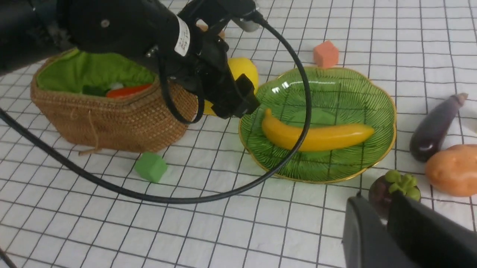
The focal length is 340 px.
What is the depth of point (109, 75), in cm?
68.7
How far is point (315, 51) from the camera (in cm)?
68.2
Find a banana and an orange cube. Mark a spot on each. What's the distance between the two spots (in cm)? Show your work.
Banana: at (337, 137), depth ≈ 52.8 cm
Orange cube: at (325, 51), depth ≈ 67.3 cm
Difference in the image plane ≈ 17.2 cm
Depth difference = 67.3 - 52.8 = 14.5 cm
Distance = √(difference in the image plane² + depth difference²) = √(17.2² + 14.5²) = 22.5 cm
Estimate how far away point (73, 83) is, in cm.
65.0
